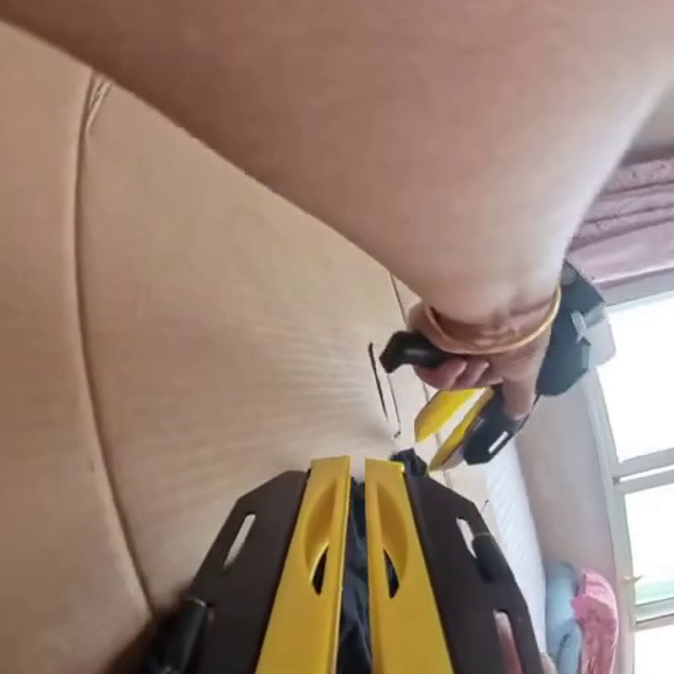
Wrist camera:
What distance separates the point at [227, 380] from the camera?

Approximately 27.9 centimeters.

Could you estimate how far the point at [602, 410] is from the camera?

Approximately 189.1 centimeters.

At what distance from the camera does the point at [270, 263] appear?

Approximately 40.1 centimeters.

